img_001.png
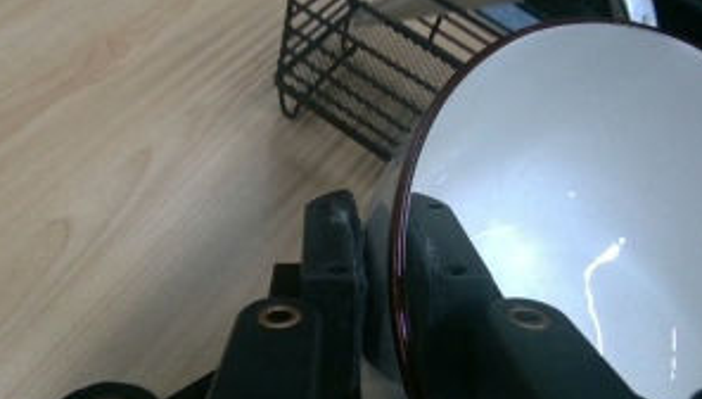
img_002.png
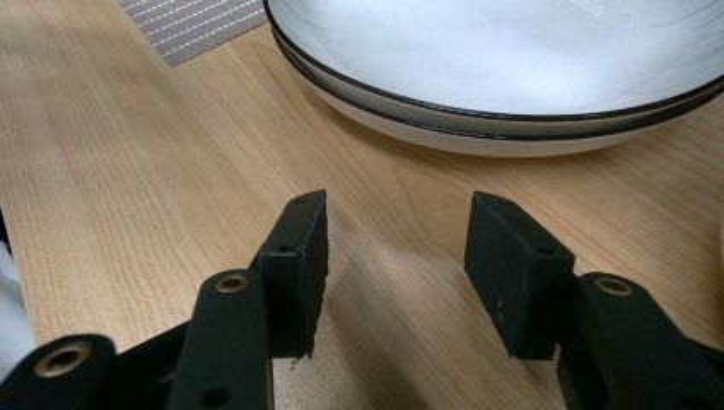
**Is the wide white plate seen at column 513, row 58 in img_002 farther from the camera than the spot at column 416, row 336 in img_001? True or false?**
True

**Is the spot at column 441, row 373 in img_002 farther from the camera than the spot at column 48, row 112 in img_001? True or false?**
False

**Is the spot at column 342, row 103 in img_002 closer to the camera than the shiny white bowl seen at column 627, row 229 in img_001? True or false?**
True

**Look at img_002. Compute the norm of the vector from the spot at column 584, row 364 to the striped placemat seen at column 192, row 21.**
237 mm

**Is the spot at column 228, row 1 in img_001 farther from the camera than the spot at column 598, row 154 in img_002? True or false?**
True

